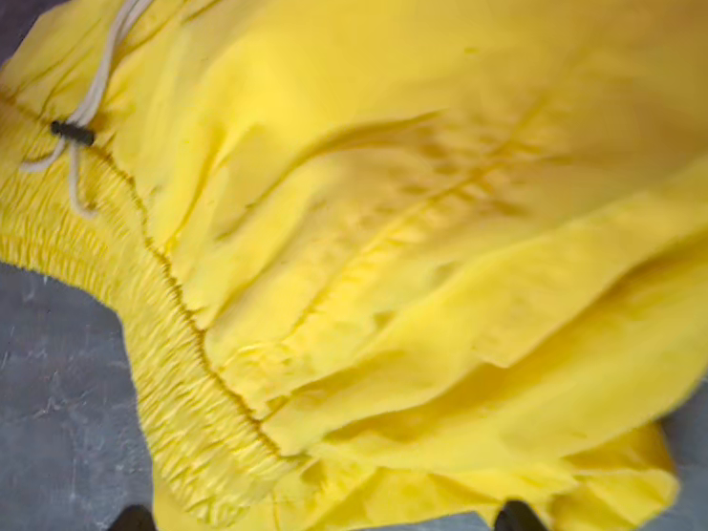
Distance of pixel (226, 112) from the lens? 26.5 centimeters
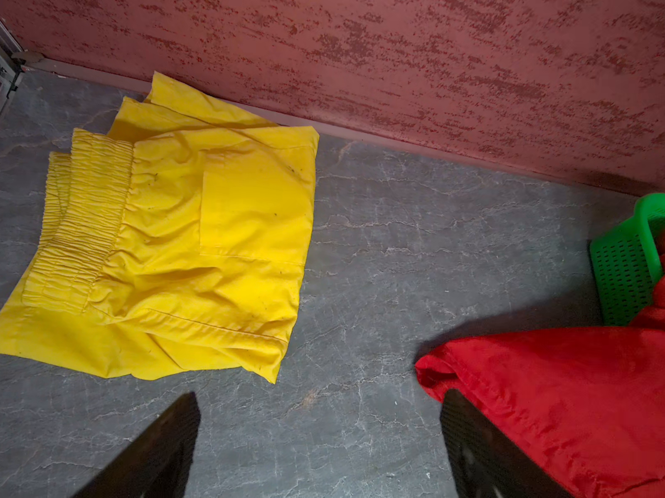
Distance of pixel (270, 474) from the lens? 29.2 centimeters
